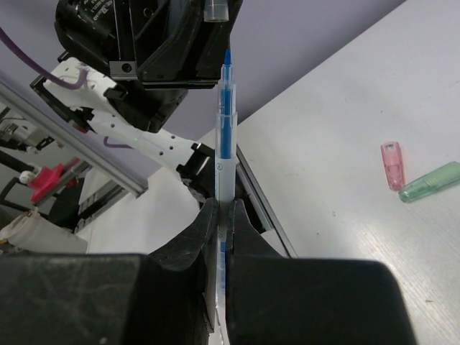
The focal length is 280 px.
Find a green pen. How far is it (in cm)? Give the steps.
Pixel: (443, 177)
Opposite edges: (426, 174), (435, 192)
Size in pixels = sqrt((435 - 426)^2 + (192 - 174)^2) = 20 px
Real size ≈ 2.6 cm
Distance from the camera = focal length * real size / size in pixels = 280 * 2.6 / 20 = 36.4 cm
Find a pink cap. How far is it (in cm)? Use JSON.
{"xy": [392, 156], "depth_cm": 43.2}
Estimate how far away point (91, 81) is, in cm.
36.3
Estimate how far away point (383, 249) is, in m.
0.37
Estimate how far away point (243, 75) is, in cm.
72.6
